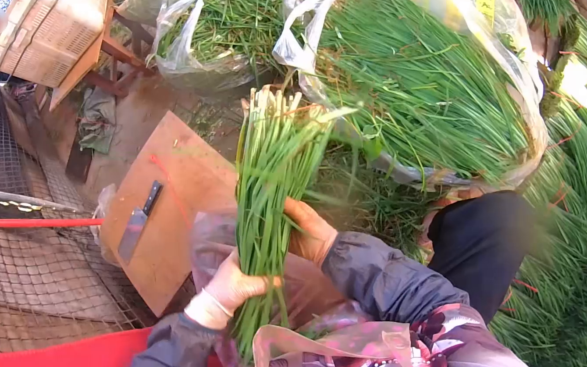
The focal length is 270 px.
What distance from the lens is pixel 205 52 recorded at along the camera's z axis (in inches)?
24.43

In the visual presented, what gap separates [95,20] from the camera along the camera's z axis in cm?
65.6

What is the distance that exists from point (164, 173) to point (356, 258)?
21.12 inches

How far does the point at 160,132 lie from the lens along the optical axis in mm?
671

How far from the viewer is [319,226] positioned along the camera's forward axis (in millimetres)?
364

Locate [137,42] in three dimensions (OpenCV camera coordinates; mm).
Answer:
(-748, -681, 1012)

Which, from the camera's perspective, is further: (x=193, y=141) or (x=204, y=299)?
(x=193, y=141)

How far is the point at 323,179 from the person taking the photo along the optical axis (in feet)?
2.474

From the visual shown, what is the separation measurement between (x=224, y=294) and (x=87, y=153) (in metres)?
1.388

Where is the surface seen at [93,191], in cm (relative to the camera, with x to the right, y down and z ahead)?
(-99.1, 4.1, 106.6)

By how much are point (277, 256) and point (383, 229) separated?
0.431 meters

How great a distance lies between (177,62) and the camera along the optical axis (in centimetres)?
57.8

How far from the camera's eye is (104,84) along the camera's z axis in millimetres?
1043

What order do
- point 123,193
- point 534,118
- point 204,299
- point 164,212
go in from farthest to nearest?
point 123,193 > point 164,212 > point 534,118 > point 204,299

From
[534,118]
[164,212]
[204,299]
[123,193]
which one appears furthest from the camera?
[123,193]

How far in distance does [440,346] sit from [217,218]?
399 millimetres

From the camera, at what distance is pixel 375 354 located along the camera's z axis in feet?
0.655

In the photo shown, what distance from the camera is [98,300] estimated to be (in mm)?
569

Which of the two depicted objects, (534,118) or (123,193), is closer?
(534,118)

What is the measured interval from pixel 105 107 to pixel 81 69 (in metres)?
0.370

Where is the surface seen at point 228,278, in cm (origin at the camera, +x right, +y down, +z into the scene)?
(-8.4, 12.2, 32.4)

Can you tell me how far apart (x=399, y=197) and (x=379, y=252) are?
0.393m

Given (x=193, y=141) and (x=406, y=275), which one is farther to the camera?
(x=193, y=141)
